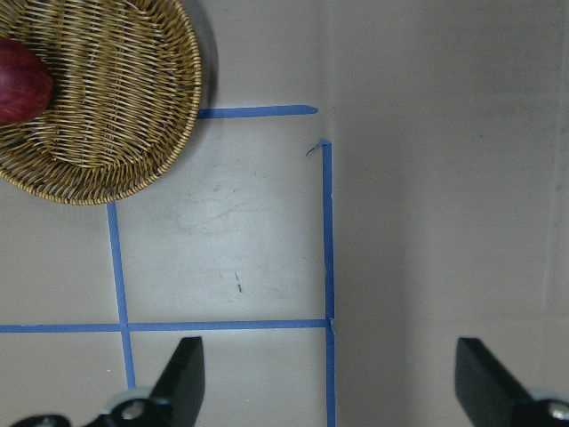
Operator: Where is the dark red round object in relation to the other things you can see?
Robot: It is inside the woven basket.
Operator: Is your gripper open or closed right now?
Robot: It is open.
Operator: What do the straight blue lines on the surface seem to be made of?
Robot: They seem to be made of strips of blue tape.
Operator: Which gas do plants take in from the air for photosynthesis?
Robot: Carbon dioxide
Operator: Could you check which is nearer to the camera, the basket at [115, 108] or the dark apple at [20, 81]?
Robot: the dark apple
